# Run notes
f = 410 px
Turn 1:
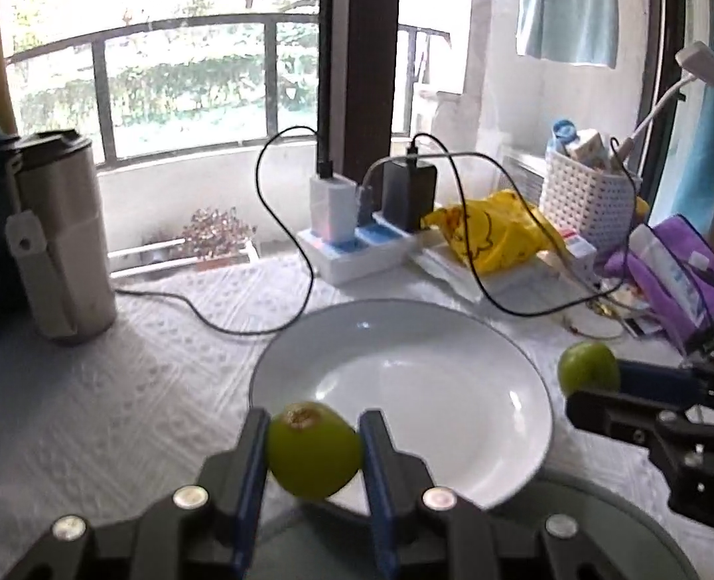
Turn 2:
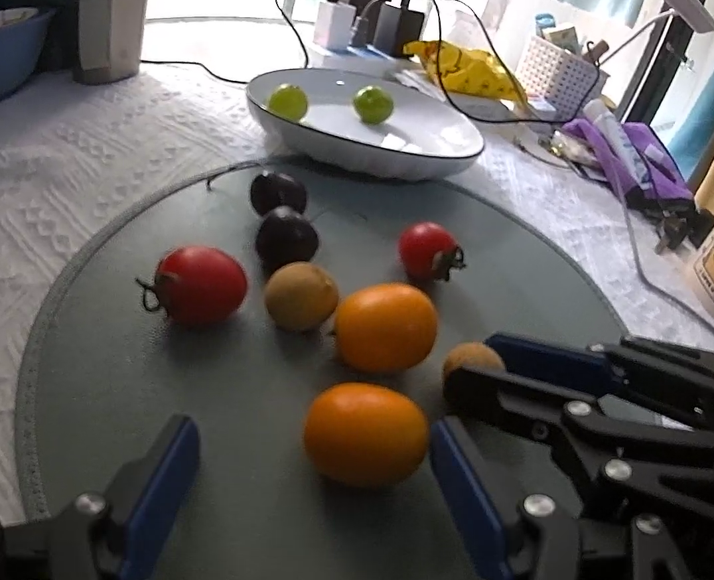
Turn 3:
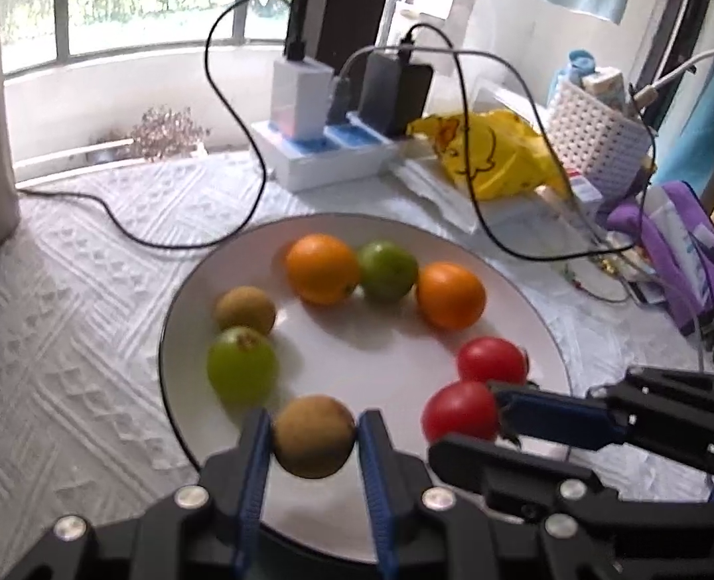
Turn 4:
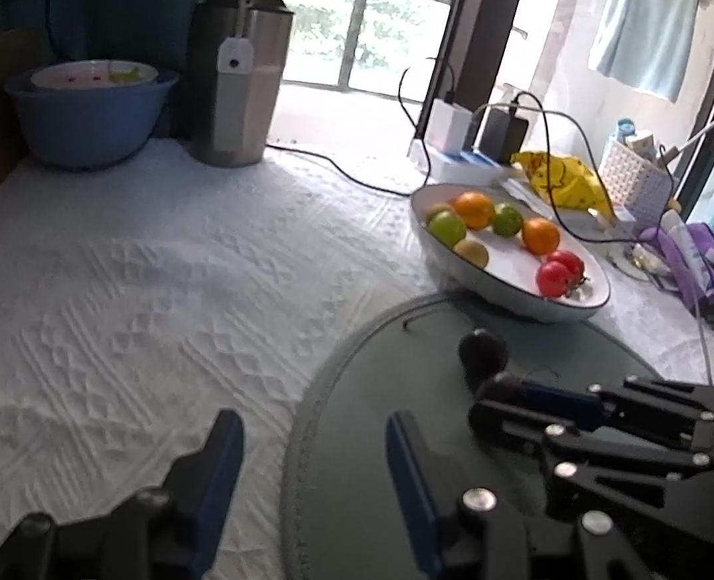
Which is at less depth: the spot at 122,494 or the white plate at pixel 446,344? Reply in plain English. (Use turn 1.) The nearer to the camera, of the spot at 122,494 and the white plate at pixel 446,344, is the spot at 122,494.
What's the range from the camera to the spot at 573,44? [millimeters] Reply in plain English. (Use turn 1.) The image puts the spot at 573,44 at a depth of 1224 millimeters.
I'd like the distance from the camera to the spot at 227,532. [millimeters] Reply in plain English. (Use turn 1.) Seen from the camera, the spot at 227,532 lies at a depth of 67 millimeters.
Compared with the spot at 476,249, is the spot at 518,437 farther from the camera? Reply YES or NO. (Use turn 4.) NO
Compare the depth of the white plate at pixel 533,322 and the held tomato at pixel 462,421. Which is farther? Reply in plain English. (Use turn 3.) Between the held tomato at pixel 462,421 and the white plate at pixel 533,322, the one that lies farther from the camera is the white plate.
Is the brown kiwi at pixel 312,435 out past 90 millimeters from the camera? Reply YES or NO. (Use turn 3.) YES
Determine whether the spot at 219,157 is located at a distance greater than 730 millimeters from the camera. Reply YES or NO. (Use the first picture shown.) YES
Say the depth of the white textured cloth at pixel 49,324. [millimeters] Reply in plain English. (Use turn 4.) The range from the camera to the white textured cloth at pixel 49,324 is 164 millimeters.
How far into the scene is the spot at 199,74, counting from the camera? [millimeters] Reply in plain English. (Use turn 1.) Looking through the camera, the spot at 199,74 is about 1528 millimeters away.
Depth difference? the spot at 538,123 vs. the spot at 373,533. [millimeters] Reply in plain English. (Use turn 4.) The front-to-back separation from the spot at 373,533 back to the spot at 538,123 is 1969 millimeters.
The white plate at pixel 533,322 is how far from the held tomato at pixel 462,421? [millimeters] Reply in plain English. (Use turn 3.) The real-world distance between the held tomato at pixel 462,421 and the white plate at pixel 533,322 is approximately 95 millimeters.
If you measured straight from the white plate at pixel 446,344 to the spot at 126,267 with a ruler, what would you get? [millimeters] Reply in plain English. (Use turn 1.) The distance of the white plate at pixel 446,344 from the spot at 126,267 is about 1738 millimeters.
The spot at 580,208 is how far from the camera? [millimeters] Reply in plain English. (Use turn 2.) The spot at 580,208 is at a depth of 331 millimeters.
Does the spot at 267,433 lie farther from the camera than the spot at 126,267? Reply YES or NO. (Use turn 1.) NO
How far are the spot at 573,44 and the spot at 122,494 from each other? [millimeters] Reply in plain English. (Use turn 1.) The vector from the spot at 573,44 to the spot at 122,494 has a length of 1813 millimeters.
